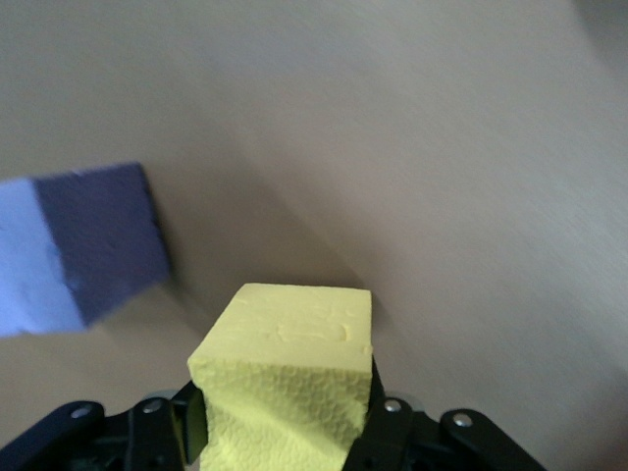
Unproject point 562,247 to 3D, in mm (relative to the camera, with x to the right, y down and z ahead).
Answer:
(98, 3, 150)

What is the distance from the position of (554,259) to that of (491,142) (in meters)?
0.054

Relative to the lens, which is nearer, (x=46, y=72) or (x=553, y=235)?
(x=553, y=235)

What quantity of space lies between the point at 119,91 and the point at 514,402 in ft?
0.757

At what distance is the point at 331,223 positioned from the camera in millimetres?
168

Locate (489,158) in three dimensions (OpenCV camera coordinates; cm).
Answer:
(6.7, -3.2, 14.7)

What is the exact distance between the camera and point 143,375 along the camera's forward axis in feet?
0.718

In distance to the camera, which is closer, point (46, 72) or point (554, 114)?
point (554, 114)

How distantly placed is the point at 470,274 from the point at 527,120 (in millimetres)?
64

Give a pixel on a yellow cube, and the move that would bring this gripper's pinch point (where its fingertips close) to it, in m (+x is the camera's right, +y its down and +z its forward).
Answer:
(285, 383), offset (0.000, -0.017, -0.045)

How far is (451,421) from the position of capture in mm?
107

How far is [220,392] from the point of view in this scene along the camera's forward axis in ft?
0.405

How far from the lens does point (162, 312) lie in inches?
7.98

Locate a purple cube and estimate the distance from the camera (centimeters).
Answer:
[83,250], 14.2 centimeters

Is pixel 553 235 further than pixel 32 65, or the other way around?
pixel 32 65

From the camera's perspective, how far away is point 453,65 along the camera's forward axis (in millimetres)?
140

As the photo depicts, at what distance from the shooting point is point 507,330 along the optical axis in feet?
0.540

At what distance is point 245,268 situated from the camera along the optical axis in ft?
0.603

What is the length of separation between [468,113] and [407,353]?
108 mm
